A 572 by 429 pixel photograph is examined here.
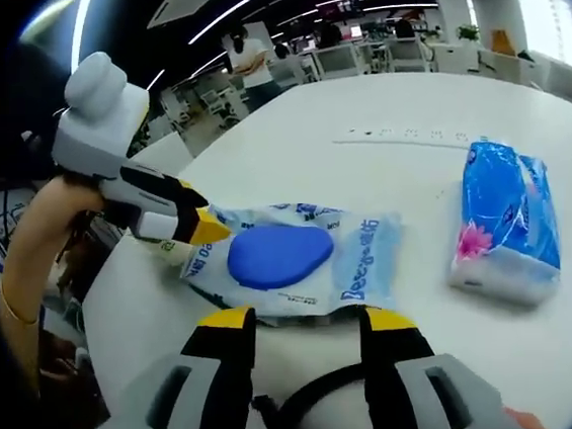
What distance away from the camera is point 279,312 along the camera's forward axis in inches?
5.73

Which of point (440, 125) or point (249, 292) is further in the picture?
point (440, 125)

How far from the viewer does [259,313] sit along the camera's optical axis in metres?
0.153

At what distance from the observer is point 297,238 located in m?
0.197

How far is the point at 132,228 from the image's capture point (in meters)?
0.129

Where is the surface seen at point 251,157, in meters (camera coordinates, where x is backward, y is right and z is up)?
(-0.419, -0.071, 0.115)

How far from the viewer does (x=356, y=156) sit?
0.286 metres

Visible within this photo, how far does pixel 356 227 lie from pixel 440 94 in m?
0.481

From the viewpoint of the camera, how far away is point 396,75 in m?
0.589

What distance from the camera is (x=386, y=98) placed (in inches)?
16.78

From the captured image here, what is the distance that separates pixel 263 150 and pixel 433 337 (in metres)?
0.413

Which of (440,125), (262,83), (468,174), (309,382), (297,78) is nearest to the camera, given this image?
(309,382)

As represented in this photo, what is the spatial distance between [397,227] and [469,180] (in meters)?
0.082

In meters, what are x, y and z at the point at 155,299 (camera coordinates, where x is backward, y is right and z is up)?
(-0.236, -0.181, -0.115)

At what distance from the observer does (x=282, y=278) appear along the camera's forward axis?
164 millimetres

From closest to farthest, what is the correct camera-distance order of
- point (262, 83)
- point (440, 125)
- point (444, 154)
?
point (444, 154) → point (440, 125) → point (262, 83)

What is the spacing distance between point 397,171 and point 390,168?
0.011 meters

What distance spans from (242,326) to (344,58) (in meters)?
2.462

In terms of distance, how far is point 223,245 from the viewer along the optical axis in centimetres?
23.3

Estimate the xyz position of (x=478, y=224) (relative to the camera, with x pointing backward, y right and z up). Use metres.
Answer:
(-0.107, 0.137, -0.007)

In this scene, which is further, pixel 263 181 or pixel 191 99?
pixel 191 99

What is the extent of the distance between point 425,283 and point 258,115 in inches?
27.91

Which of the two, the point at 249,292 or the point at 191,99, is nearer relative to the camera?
the point at 249,292
